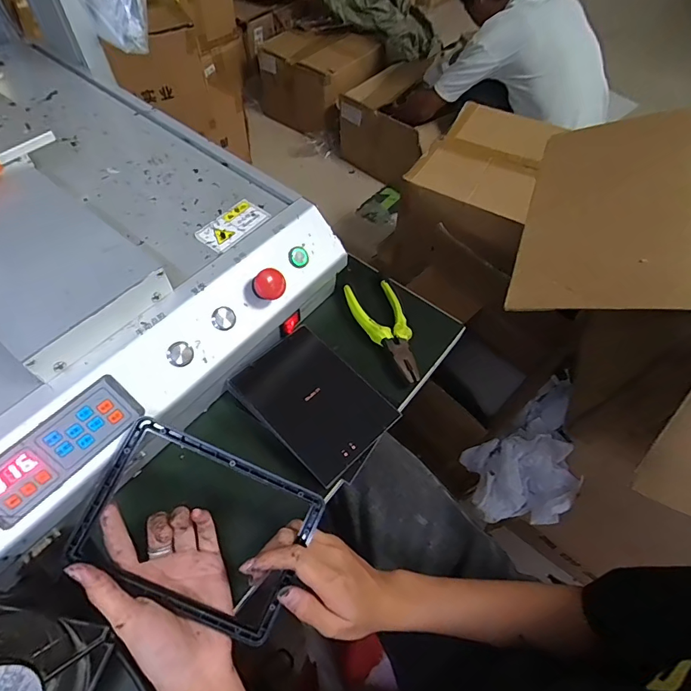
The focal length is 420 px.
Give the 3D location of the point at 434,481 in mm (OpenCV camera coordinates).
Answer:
(117, 178, 554)

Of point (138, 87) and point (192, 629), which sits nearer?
point (192, 629)

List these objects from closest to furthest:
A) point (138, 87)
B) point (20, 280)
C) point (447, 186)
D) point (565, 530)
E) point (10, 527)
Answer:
point (10, 527), point (20, 280), point (565, 530), point (447, 186), point (138, 87)

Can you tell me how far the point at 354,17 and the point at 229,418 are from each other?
7.049ft

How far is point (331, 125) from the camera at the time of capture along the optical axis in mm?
1899

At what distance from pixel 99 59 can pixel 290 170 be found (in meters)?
1.504

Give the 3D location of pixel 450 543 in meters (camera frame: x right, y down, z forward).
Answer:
(0.117, 0.222, 0.474)

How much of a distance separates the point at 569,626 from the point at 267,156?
208.9 cm

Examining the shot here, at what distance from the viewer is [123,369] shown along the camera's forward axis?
1.112 ft

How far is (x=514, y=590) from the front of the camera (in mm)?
384

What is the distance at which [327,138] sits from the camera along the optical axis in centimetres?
192.2

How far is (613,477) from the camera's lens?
618 mm

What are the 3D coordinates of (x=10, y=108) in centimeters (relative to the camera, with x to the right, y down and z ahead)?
(-34.5, -24.4, 43.6)

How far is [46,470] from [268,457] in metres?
0.176

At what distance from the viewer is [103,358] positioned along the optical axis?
334 mm

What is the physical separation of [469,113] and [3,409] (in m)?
1.229

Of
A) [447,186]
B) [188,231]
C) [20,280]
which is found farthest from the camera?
[447,186]

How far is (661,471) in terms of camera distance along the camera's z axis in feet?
1.318

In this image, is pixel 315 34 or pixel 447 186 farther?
pixel 315 34

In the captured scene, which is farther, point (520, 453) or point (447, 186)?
point (447, 186)

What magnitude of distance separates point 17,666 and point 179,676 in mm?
100

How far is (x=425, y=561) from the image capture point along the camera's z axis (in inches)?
18.59

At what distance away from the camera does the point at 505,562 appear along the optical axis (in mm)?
477
